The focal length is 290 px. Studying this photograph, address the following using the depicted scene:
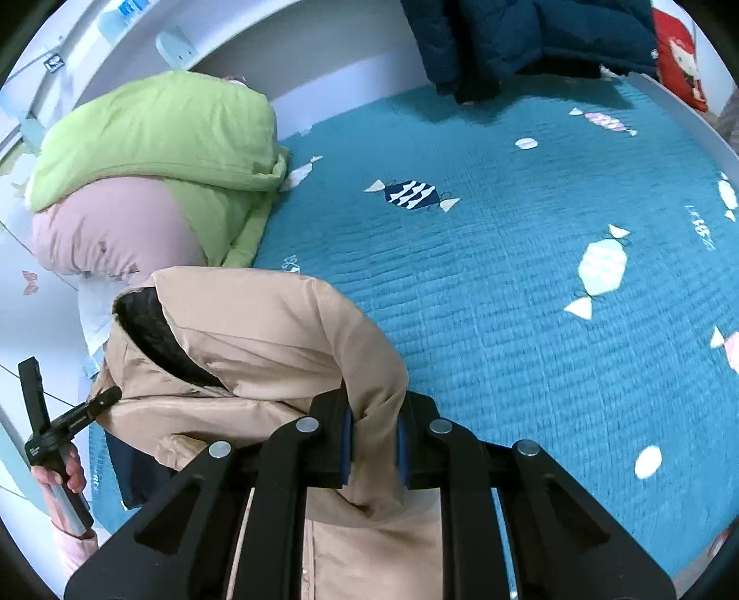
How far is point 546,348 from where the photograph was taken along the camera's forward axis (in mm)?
279

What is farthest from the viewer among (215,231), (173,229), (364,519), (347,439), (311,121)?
(311,121)

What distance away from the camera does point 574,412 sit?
23.4 centimetres

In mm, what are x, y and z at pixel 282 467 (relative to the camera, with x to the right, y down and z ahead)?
(-22, 42, 61)

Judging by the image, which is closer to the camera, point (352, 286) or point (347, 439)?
point (347, 439)

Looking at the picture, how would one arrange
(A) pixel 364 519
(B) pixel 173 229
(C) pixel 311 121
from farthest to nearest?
(C) pixel 311 121 > (B) pixel 173 229 > (A) pixel 364 519

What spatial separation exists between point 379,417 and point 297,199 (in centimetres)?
57.1

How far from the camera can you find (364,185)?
0.51 m

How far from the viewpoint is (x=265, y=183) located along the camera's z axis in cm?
48.5

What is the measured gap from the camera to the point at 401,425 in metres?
0.08

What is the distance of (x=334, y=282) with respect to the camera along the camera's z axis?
433 mm

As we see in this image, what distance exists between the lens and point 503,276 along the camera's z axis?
0.34 meters

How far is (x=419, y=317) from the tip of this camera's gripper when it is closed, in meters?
0.24

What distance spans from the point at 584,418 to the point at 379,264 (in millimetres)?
345

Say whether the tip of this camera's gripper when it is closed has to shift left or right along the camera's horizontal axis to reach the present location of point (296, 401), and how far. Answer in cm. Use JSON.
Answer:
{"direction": "left", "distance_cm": 3.7}

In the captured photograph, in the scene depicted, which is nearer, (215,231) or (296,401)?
(296,401)

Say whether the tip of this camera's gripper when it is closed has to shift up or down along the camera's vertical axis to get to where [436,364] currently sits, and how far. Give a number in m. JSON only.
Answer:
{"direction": "down", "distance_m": 0.038}

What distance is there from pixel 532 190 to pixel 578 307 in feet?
0.68

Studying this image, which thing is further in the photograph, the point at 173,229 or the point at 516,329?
the point at 173,229

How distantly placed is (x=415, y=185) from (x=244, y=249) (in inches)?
13.51

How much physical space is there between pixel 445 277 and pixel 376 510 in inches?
12.29

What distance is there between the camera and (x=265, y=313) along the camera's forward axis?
0.399 ft

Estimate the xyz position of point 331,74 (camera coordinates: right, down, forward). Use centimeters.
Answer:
(-10.8, -63.3, 60.1)

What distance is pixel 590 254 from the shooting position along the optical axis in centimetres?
29.7

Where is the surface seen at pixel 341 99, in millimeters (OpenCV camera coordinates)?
(-84, -590, 673)

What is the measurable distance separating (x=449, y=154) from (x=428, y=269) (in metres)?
0.26

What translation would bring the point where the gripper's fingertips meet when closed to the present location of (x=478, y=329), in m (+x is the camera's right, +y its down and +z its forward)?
(0.128, -0.003, 0.194)
